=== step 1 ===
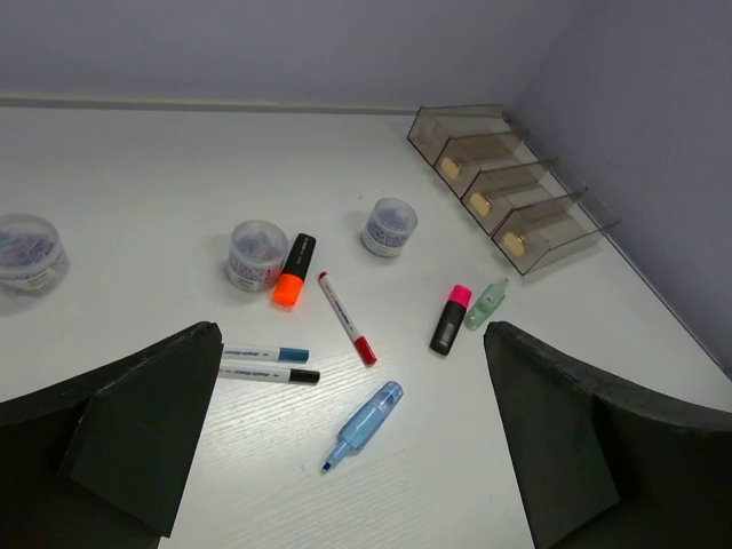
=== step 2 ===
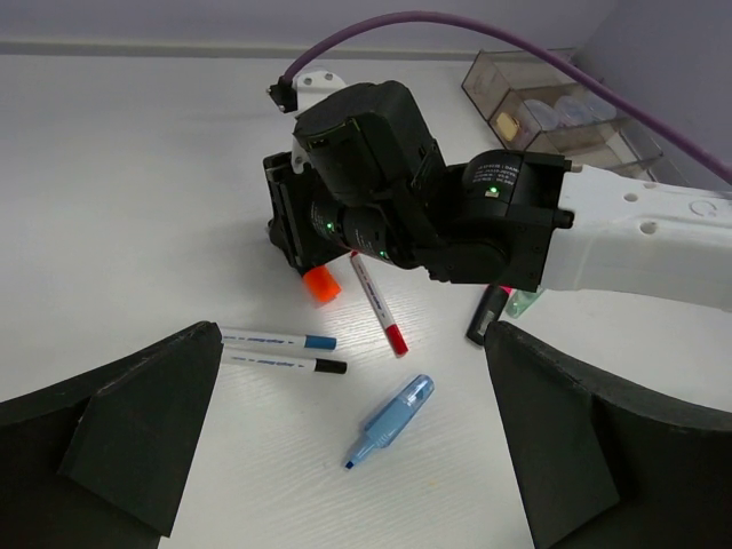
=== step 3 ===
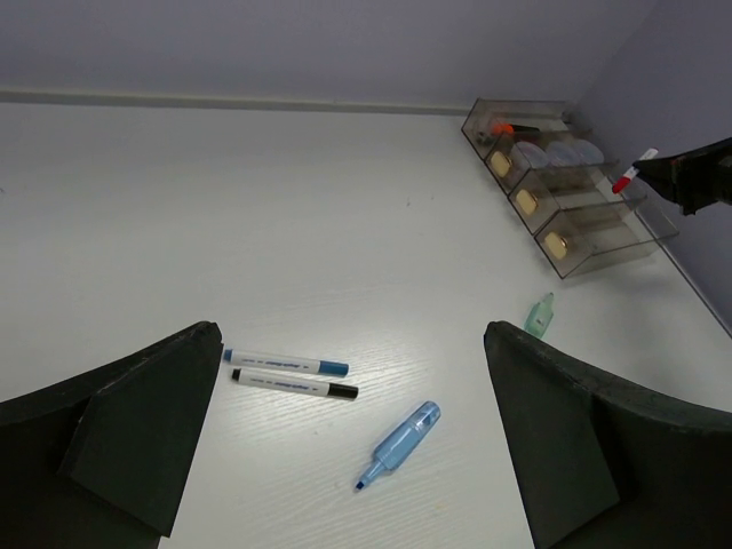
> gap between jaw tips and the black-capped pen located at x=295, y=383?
29.8 centimeters
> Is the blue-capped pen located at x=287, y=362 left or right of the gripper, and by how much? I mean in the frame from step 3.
left 7.4 centimeters
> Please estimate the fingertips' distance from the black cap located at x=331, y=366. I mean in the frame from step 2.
27.4 centimeters
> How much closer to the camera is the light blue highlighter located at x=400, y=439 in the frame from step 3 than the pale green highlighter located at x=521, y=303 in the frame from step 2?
9.9 centimeters
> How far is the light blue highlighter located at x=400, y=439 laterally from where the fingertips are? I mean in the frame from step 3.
right 3.6 centimeters
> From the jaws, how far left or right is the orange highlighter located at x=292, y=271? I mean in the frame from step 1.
left 7.9 centimeters
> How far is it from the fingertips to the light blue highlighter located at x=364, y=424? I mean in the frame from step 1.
30.0 centimeters
